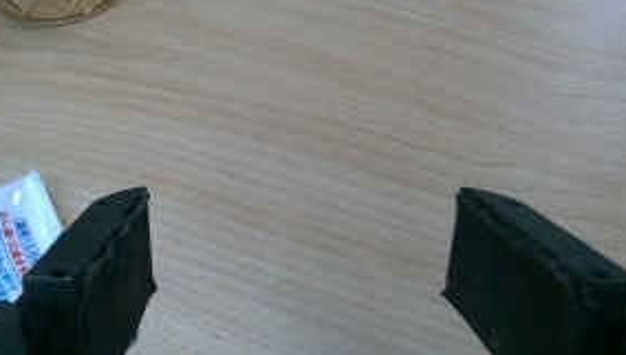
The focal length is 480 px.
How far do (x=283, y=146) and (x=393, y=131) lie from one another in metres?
0.04

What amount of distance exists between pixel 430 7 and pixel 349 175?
11.4 centimetres

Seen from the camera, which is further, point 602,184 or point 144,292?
point 602,184

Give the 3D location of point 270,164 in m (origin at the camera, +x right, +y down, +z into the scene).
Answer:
(-0.016, -0.005, 0.178)

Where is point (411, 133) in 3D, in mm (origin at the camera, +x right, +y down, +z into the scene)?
(37, -17, 191)

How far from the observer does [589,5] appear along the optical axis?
25.0 cm

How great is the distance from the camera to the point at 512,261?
8.2 cm

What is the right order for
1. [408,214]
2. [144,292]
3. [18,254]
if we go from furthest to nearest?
[408,214], [18,254], [144,292]

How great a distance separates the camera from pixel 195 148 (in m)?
0.18

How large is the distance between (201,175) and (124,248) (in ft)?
0.32

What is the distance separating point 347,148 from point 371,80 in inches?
1.59

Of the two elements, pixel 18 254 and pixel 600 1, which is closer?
pixel 18 254

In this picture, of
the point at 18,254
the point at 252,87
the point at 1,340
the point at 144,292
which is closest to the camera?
the point at 1,340

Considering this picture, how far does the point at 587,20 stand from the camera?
0.24 metres

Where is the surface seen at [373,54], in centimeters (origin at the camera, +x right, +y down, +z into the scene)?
(2.6, -5.5, 21.9)

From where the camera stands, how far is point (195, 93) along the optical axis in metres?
0.20

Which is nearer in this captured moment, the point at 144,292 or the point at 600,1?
the point at 144,292

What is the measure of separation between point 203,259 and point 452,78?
131mm

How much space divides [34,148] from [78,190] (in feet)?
0.10

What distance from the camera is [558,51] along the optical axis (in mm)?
227

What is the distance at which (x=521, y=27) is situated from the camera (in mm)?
236

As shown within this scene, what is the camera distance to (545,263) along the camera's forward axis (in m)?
0.07

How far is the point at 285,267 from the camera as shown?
152 mm
